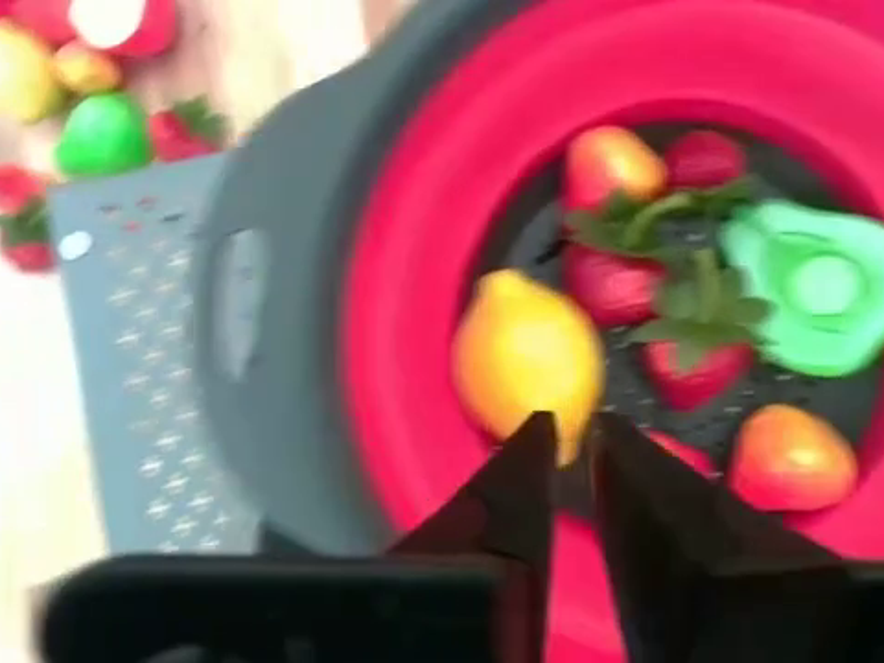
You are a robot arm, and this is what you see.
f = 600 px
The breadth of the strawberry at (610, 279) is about 2.8 cm.
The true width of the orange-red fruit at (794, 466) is 3.6 cm.
